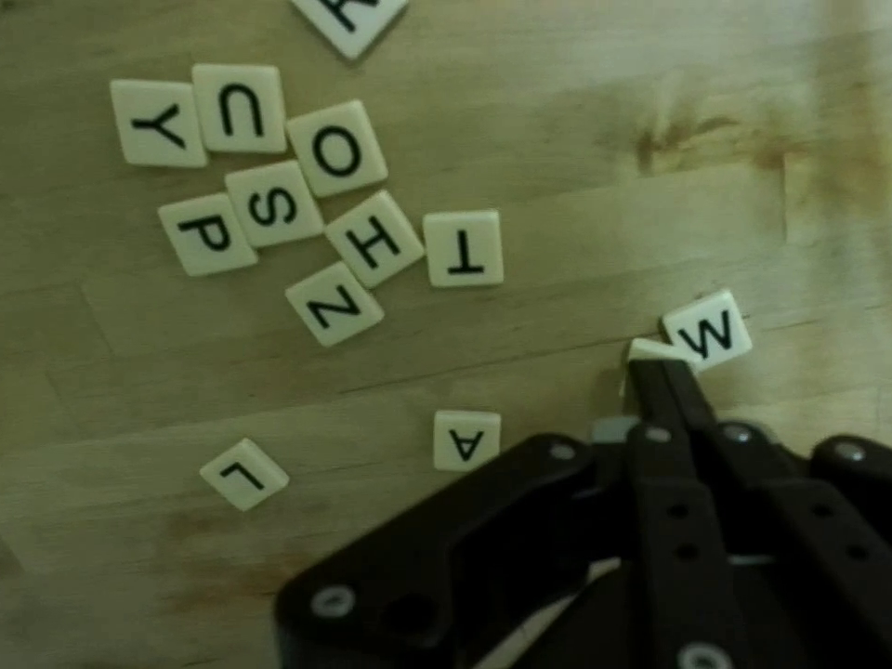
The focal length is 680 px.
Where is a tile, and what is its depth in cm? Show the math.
Position in the image: (150, 103)
Opposite edges: (118, 131), (196, 115)
Size in pixels = sqrt((196 - 118)^2 + (131 - 115)^2) = 80 px
Actual size: about 1.9 cm
Depth = focal length * actual size / size in pixels = 680 * 1.9 / 80 = 16.1 cm
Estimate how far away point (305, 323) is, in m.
0.182
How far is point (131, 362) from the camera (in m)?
0.188
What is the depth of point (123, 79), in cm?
15.5
